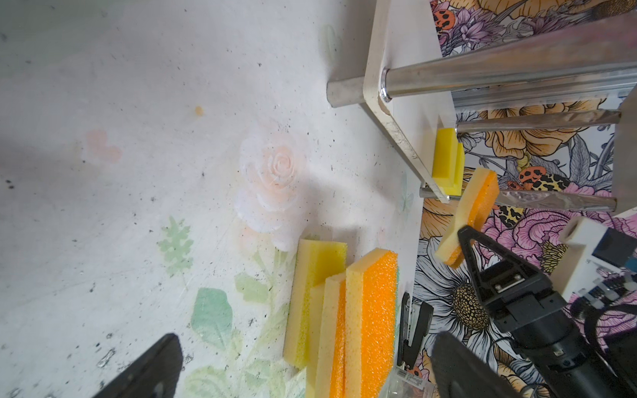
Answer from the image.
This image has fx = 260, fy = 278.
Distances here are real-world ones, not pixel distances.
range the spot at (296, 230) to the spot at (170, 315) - 5.1 inches
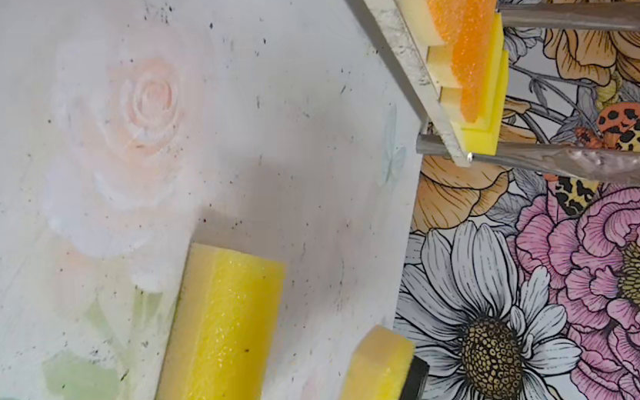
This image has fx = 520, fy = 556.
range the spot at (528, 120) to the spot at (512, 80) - 2.4 inches
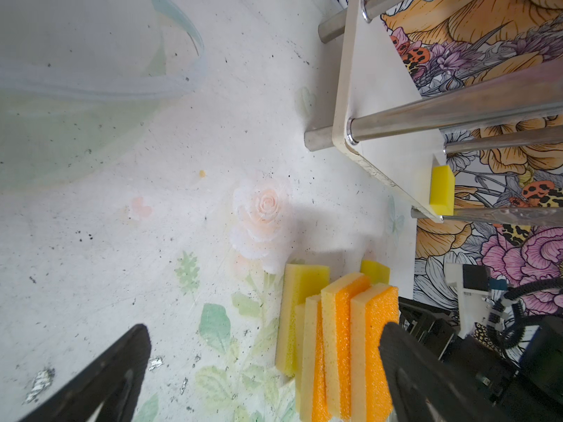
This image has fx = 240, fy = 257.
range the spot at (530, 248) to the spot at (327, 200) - 22.5 inches
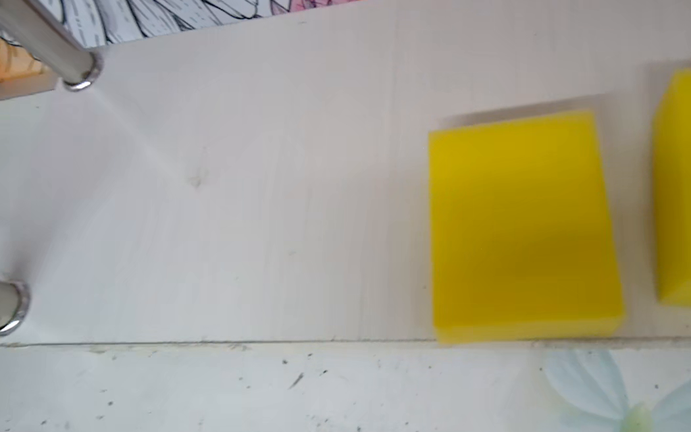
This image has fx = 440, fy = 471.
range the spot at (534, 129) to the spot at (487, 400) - 5.4 inches
